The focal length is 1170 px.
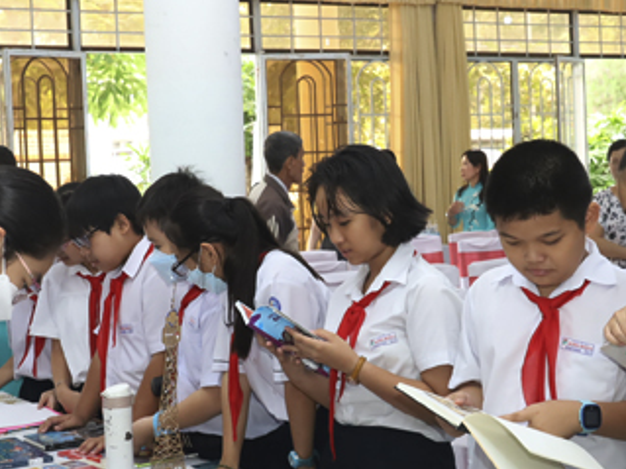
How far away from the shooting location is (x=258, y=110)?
33.5ft

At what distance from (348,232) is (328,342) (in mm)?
305

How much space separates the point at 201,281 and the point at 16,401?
4.61 ft

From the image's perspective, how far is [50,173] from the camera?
359 inches

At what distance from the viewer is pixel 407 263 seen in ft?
8.84

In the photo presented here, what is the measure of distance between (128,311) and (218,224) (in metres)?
0.70

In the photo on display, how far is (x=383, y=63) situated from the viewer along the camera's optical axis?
10949mm

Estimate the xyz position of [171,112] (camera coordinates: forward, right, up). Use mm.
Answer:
(4282, -521, 449)

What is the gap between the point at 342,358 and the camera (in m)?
2.47

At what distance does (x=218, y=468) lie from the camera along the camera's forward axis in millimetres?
2877

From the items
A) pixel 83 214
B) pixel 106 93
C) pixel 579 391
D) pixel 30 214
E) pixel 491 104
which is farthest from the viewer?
pixel 106 93

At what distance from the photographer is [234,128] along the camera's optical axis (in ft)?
14.2

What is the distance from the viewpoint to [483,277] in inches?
100

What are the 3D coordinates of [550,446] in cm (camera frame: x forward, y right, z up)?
(192, 39, -35)

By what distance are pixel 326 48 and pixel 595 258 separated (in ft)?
27.6

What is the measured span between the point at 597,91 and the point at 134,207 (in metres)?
16.1

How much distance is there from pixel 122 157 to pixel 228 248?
44.4 feet

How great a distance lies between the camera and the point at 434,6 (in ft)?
36.0

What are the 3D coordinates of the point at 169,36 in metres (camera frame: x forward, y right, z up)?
(4.27, -0.53, 0.73)

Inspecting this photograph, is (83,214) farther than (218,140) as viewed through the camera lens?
No

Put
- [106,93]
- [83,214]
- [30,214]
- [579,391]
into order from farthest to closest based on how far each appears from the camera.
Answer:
[106,93] > [83,214] > [579,391] > [30,214]

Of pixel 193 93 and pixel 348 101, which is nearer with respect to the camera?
pixel 193 93

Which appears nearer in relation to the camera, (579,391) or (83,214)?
(579,391)
